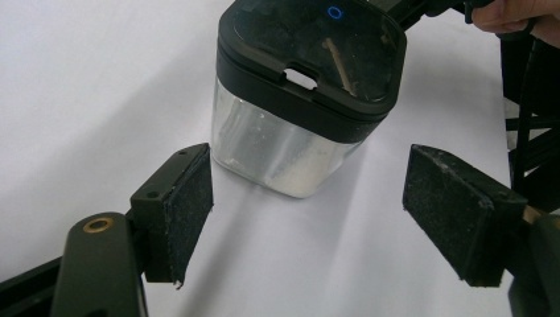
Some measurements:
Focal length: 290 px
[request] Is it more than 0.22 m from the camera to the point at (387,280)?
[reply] no
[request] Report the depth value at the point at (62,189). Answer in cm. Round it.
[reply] Close to 14 cm.
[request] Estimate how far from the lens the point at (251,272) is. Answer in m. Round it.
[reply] I'd say 0.15 m.
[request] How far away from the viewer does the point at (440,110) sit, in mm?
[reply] Somewhere near 253 mm.
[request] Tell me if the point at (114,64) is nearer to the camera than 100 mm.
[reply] no
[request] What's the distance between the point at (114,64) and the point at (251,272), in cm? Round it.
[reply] ~16 cm
